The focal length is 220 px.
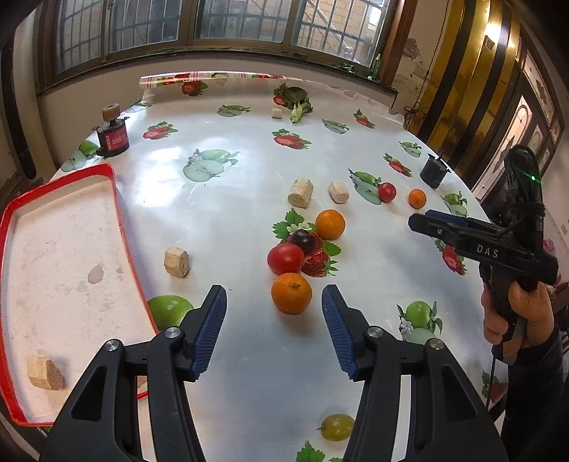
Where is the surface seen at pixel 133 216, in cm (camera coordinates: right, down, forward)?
(-17.0, -2.0, 22.8)

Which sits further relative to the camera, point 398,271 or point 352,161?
point 352,161

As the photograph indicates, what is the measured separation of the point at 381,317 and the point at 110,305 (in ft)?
0.881

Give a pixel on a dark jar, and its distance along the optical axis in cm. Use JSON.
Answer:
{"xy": [113, 137], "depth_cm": 27.8}

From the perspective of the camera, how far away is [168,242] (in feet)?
0.707

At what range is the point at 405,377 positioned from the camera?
15.5cm

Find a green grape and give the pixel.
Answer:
(337, 426)

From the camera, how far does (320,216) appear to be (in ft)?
0.802

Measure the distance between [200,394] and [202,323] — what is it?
0.102 m

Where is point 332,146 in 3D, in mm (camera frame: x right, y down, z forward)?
(124, -181, 424)

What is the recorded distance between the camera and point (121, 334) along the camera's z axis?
5.48 inches

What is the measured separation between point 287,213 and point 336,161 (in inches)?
7.29

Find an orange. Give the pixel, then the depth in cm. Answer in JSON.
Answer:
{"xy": [291, 292], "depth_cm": 17.3}

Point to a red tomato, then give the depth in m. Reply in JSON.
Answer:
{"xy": [285, 258], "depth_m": 0.199}

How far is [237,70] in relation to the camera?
103.8 cm

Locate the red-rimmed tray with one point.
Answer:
[114,199]

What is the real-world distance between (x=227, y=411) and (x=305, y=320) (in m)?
0.107

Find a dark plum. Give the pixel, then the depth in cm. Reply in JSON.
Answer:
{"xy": [302, 241], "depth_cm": 21.9}

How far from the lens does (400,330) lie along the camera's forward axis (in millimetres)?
190

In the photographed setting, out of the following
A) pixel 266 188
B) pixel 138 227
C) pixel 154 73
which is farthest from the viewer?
pixel 154 73

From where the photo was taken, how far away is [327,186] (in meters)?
0.324

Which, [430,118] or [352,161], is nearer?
[352,161]

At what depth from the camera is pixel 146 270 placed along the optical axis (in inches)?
7.44
